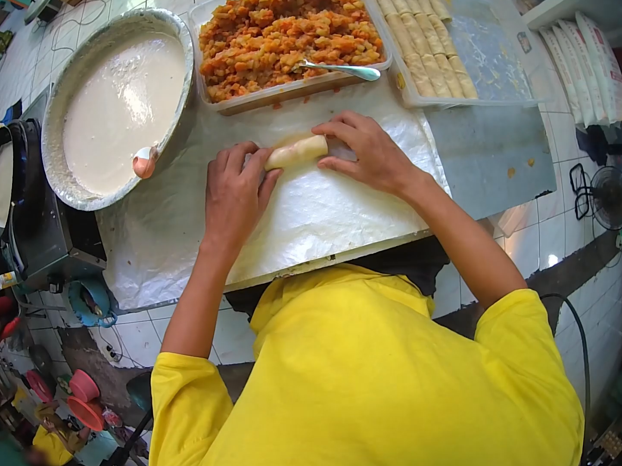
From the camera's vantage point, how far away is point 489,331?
0.257 m

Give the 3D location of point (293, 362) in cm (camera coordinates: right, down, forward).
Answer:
(-2.0, 15.7, 29.2)

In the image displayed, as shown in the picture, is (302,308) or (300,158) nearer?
(300,158)

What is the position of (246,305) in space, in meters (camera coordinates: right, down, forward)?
(-0.135, 0.152, 0.530)

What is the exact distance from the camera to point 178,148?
35.3cm

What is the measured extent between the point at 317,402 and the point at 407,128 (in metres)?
0.381

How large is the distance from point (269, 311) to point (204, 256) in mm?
186

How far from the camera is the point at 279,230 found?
1.288 feet

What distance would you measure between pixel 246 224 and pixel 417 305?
0.926ft

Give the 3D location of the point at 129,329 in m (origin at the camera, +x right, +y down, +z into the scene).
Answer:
(-1.034, 0.552, 1.180)

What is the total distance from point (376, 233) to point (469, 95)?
28.6 centimetres

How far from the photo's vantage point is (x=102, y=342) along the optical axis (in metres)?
1.149

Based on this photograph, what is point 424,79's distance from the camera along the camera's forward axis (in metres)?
0.334

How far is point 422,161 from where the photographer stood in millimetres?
367

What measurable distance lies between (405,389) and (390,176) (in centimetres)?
24.2

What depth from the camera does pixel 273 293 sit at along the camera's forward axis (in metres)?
0.467

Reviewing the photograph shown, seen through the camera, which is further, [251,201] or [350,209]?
[350,209]

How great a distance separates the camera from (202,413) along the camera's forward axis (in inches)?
9.65

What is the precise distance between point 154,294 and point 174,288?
0.162ft

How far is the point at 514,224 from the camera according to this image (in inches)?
35.00
